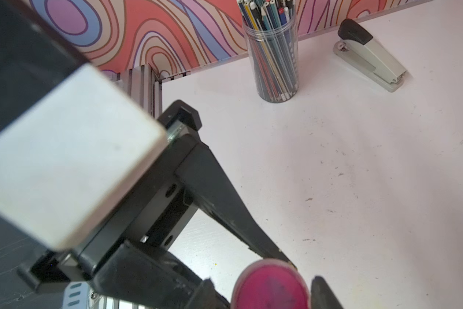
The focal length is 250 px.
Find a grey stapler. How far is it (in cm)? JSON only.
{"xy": [358, 47], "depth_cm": 46.0}
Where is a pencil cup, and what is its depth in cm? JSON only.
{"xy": [272, 46], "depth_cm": 37.7}
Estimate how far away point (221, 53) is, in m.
0.604
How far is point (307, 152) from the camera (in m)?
0.419
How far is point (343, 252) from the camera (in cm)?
34.1
